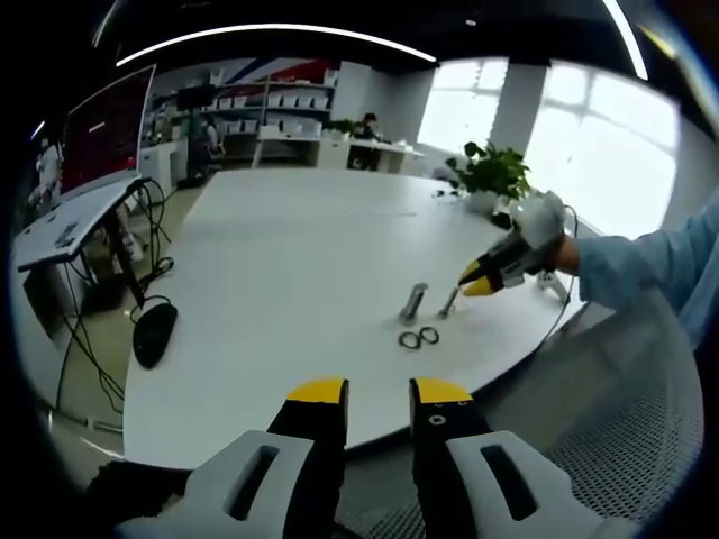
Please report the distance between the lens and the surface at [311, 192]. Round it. Around 0.8 meters
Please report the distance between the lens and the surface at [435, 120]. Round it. Around 3.5 meters
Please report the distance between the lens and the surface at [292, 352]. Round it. Around 0.3 meters
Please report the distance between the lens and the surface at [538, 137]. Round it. Around 2.0 meters
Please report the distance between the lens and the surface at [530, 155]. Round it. Around 2.2 meters
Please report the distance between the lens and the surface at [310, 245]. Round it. Around 0.5 meters
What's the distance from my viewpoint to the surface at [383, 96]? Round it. Around 4.3 meters
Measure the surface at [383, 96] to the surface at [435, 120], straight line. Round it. Around 1.8 meters
